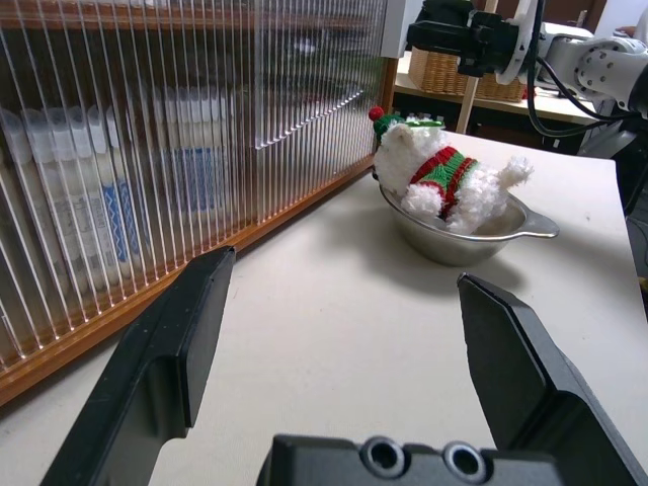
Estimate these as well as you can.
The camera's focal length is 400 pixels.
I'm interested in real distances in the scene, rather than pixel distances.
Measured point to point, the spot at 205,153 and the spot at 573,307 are twenty-nine centimetres apart.
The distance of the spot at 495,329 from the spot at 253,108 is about twenty-five centimetres.
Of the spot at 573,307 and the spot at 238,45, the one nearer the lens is the spot at 238,45.
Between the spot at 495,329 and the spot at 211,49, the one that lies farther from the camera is the spot at 211,49.
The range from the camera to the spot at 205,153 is twenty-six centimetres.
